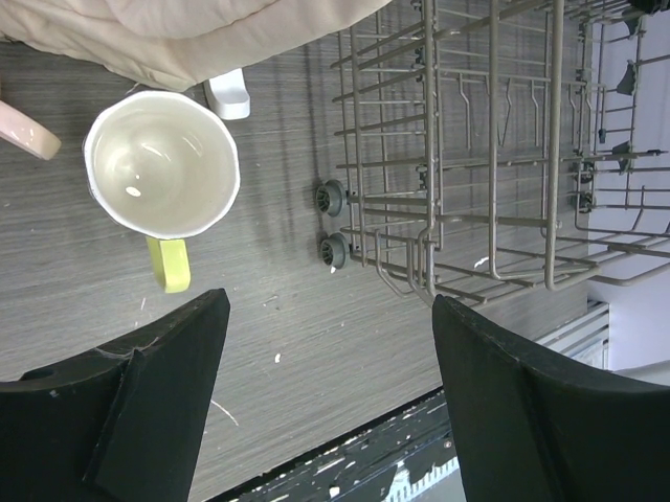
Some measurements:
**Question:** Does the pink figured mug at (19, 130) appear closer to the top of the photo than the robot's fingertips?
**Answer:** Yes.

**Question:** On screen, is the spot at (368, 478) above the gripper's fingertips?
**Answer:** No.

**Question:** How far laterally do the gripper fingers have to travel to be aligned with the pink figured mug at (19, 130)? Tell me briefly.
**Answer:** Something like 0.167 meters left.

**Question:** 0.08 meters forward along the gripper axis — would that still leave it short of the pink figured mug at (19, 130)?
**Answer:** yes

